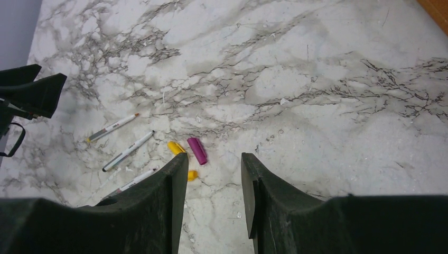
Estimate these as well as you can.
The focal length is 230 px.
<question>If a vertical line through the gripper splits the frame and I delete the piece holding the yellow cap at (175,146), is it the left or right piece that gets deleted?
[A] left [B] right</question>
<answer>A</answer>
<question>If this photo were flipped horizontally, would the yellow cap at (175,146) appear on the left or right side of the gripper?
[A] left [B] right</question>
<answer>B</answer>
